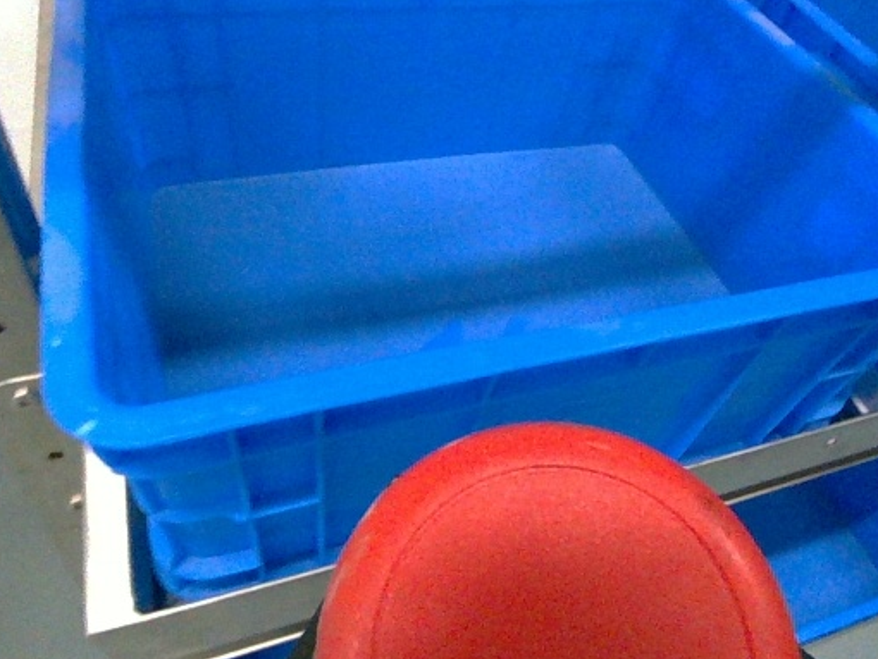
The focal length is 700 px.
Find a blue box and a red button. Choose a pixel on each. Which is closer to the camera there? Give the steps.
Blue box: at (401, 381), depth: about 23.7 cm
Red button: at (560, 606), depth: about 6.5 cm
Comparison: 6.5 < 23.7
Closer to the camera: red button
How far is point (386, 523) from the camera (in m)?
0.07
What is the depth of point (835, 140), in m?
0.43
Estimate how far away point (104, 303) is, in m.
0.28
